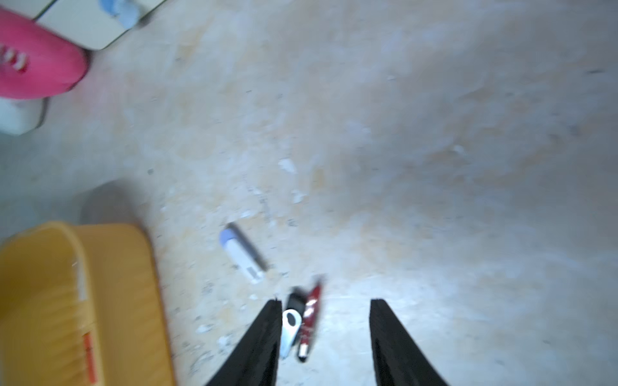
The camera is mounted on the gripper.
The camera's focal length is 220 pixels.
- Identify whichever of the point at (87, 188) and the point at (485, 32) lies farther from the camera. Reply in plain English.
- In this photo, of the point at (87, 188) and the point at (485, 32), the more distant one is the point at (87, 188).
